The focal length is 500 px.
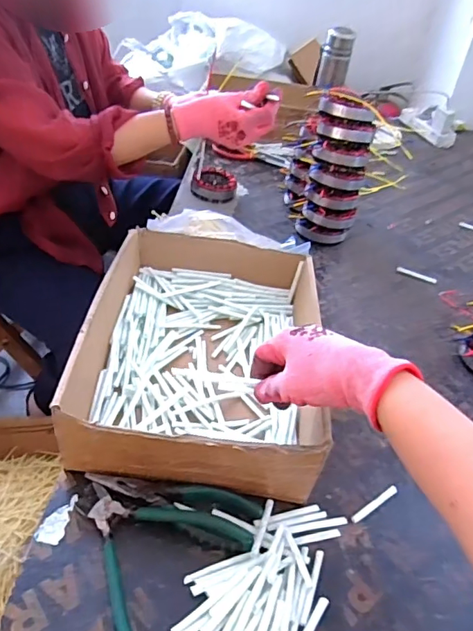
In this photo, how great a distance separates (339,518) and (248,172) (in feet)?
2.46

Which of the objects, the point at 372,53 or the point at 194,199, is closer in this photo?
the point at 194,199

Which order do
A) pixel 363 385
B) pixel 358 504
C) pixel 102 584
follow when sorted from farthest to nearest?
pixel 358 504 > pixel 102 584 > pixel 363 385

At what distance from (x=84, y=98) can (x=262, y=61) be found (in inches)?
26.86

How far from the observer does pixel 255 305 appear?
2.161 ft

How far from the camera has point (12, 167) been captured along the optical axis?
78.1 cm

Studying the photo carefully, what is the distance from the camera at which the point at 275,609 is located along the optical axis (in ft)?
1.28

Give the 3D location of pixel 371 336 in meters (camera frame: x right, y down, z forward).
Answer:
(0.185, 0.029, 0.694)

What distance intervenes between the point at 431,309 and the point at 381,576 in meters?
0.42

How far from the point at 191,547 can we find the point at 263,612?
0.08m

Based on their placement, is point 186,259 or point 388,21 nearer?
point 186,259

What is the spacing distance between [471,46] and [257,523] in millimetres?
1418

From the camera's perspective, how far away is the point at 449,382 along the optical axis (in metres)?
0.64

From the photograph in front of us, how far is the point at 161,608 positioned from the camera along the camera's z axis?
15.20 inches

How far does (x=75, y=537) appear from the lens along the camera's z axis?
0.42 meters

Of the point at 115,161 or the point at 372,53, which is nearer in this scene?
the point at 115,161

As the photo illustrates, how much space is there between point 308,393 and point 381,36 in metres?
1.76

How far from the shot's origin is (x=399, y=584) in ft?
1.41

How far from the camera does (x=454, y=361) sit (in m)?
0.66

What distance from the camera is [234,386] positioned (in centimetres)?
56.7

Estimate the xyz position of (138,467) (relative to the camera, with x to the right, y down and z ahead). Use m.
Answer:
(-0.090, 0.140, 0.453)

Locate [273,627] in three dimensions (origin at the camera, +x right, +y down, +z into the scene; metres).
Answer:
(0.028, 0.238, 0.382)

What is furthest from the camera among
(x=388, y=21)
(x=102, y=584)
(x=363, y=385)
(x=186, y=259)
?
(x=388, y=21)
